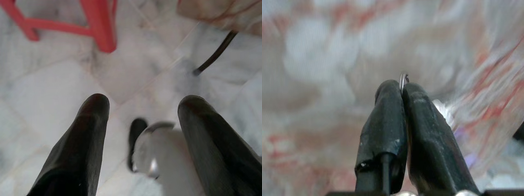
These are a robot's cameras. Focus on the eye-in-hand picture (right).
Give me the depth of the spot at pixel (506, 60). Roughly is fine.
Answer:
About 247 millimeters.
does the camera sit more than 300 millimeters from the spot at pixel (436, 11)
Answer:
No
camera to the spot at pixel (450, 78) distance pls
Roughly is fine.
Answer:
It's about 210 millimeters away.
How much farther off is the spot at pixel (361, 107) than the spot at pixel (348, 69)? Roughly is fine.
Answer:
My estimate is 27 millimeters.
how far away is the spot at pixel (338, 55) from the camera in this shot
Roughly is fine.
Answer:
Roughly 134 millimeters from the viewpoint.
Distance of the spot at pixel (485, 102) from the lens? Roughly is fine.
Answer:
It's 287 millimeters away.
